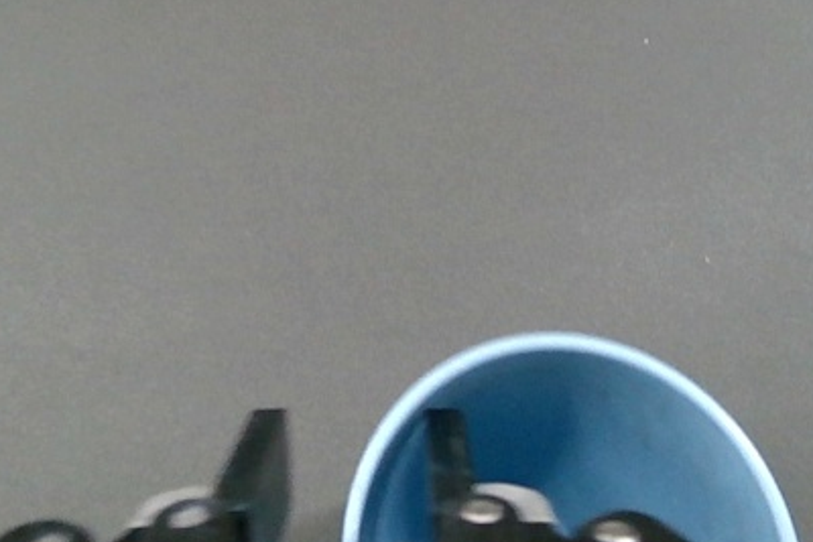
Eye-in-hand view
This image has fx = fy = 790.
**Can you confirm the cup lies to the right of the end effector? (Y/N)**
Y

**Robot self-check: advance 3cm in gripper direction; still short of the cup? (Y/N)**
N

